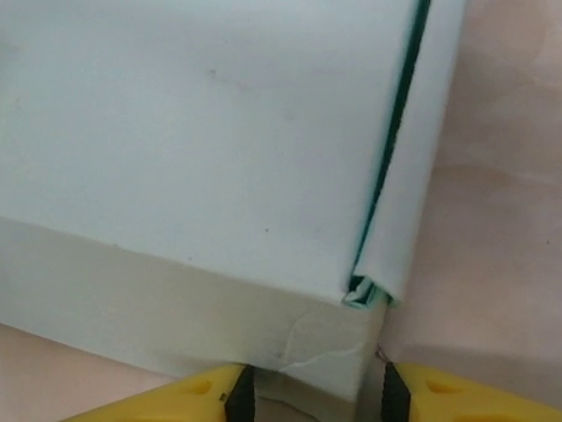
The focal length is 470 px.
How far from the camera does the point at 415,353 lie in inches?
3.80

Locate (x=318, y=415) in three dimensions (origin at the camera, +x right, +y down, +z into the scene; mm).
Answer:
(7, 40, 93)

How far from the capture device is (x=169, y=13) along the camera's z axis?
3.54 inches

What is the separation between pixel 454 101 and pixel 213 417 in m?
0.096

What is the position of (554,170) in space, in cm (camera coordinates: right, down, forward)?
(6.5, -1.0, 10.7)

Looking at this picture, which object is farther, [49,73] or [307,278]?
[49,73]

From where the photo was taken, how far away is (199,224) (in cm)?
7.5

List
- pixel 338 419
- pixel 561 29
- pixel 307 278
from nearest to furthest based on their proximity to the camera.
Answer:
pixel 307 278 → pixel 338 419 → pixel 561 29

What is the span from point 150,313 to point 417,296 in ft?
0.182

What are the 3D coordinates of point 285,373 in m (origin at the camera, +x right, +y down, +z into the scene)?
(0.001, 0.030, 0.087)

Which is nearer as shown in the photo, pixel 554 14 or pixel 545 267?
pixel 545 267

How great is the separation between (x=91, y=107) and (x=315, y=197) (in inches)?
1.75

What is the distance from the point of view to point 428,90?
0.241ft

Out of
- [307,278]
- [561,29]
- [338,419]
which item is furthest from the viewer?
[561,29]

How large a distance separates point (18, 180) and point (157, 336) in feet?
0.123

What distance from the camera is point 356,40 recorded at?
80 mm

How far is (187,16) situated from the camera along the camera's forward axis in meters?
0.089

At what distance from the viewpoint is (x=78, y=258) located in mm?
83

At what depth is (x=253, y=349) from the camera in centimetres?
8.5

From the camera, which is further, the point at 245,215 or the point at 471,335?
the point at 471,335

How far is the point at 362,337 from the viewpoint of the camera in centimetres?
7.2
